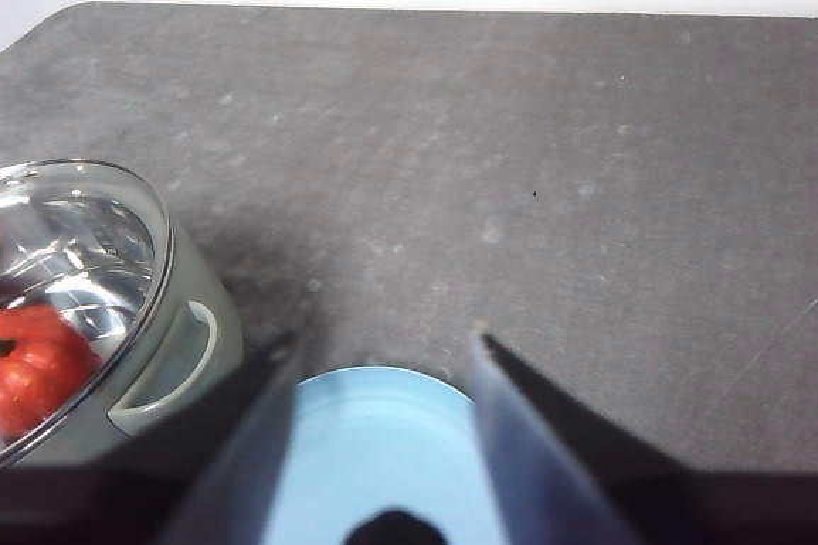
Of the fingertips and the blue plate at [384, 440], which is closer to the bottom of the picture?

the blue plate at [384, 440]

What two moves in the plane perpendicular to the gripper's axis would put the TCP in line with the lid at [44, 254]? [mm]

237 to the left, 110 down

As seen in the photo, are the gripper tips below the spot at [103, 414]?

no

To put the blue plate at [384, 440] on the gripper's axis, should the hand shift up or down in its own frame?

down

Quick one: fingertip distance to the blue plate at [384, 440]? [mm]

289

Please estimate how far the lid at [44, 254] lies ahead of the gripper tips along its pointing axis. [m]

0.294

